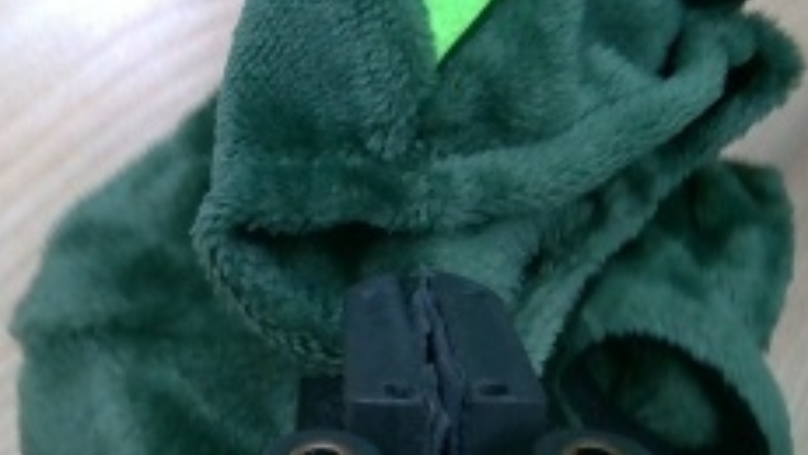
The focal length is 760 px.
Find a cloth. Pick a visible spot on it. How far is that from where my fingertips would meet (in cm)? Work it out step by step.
Where the fingertips would meet: at (400, 344), depth ≈ 11.4 cm
Cloth: at (512, 162), depth ≈ 12.0 cm
Ahead = object depth - fingertip depth = 12.0 - 11.4 = 0.6 cm
Right of the fingertips ≈ 1.8 cm
Down from the fingertips ≈ -2.8 cm
Straight-line distance = √(ahead² + right² + down²) = √(0.6² + 1.8² + (-2.8)²) = 3.4 cm
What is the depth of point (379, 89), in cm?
11.7
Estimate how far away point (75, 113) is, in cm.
21.5
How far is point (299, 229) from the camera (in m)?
0.108
